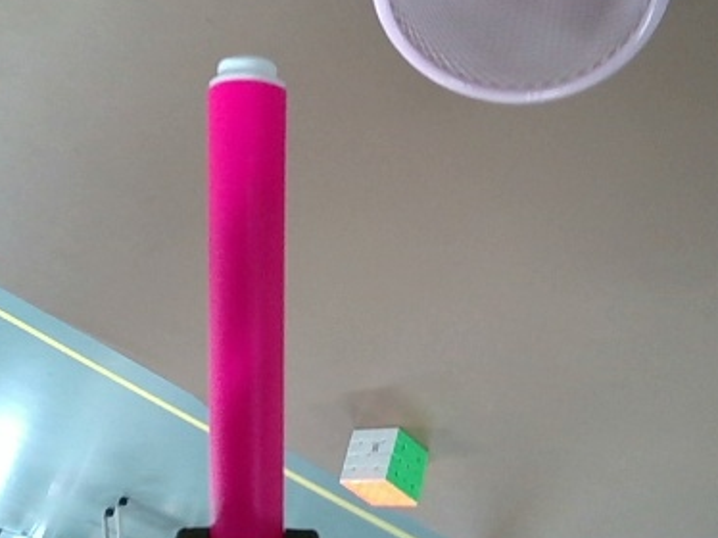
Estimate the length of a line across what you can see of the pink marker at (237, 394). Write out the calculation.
Actual size ≈ 1.4 cm
Edge pixels: (210, 394), (283, 394)
Size in the image = 283 − 210 = 73 px
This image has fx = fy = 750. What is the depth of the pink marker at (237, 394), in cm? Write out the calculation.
Distance = focal length × actual size ÷ size in the image = 750 × 1.4 ÷ 73 = 14.4 cm
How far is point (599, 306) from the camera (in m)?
0.497
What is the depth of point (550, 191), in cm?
42.2
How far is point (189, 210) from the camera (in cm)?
54.2
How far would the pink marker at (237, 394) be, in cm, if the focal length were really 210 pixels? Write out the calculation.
Distance = focal length × actual size ÷ size in the image = 210 × 1.4 ÷ 73 = 4.0 cm
